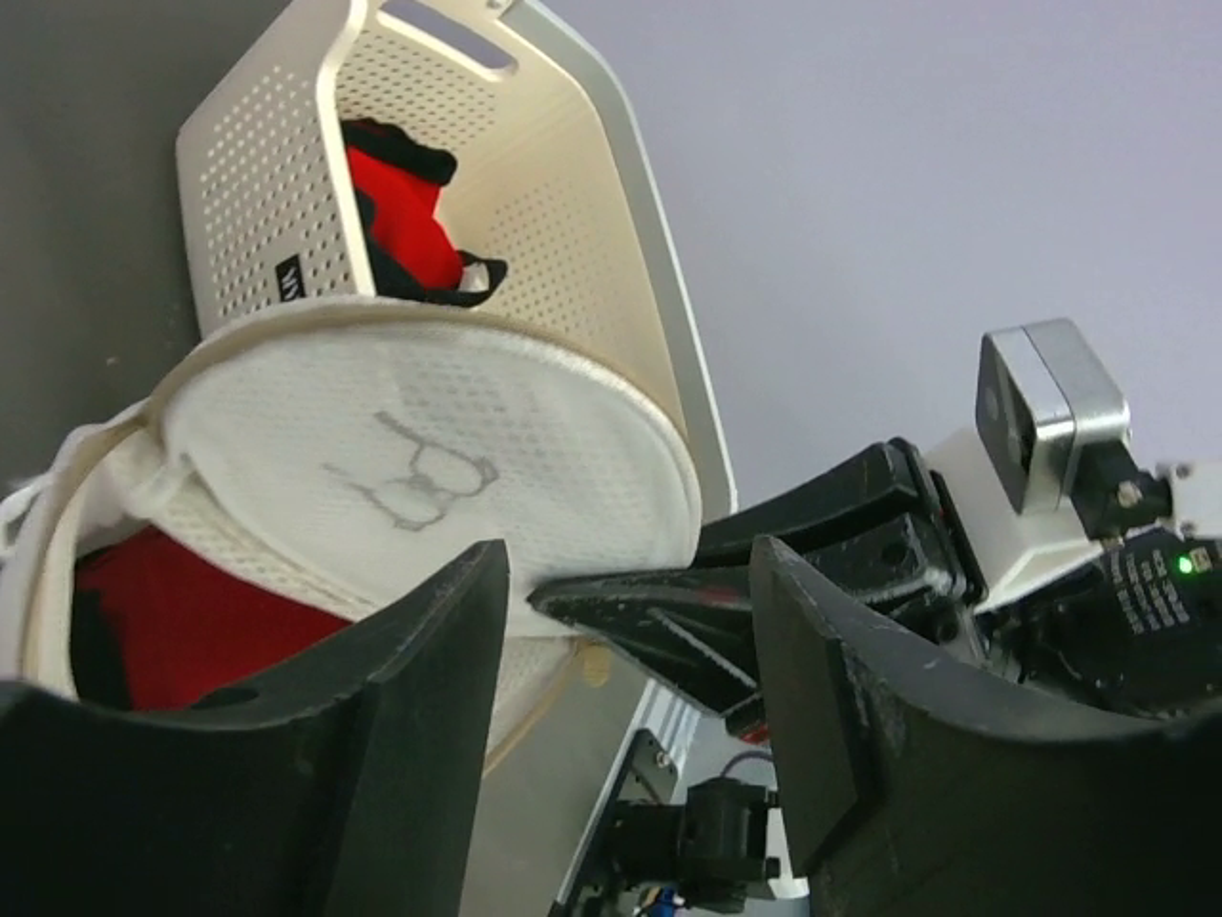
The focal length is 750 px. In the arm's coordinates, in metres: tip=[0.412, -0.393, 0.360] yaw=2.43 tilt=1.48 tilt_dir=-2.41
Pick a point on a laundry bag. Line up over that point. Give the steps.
Laundry bag: pixel (337, 440)
Where the gripper would land: (17, 737)
Gap right in the picture ≈ -0.019 m, ignoring height (the point only appears right of the landing spot because of the viewpoint)
Gap up in the picture ≈ 0.050 m
Picture right, in the arm's axes = (cos(yaw), sin(yaw)) = (cos(2.43), sin(2.43)) = (-0.757, 0.653)
Picture up, in the arm's axes = (-sin(yaw), cos(yaw)) = (-0.653, -0.757)
Move = gap right × picture right + gap up × picture up = -0.019 × (-0.757, 0.653) + 0.050 × (-0.653, -0.757) = (-0.018, -0.050) m
New position = tip + move = (0.412, -0.393) + (-0.018, -0.050) = (0.394, -0.443) m
Length of the move = √((-0.018)² + (-0.050)²) = 0.053 m
Lined up before moving (within 0.02 m)? 0.053 ≥ 0.02, so no
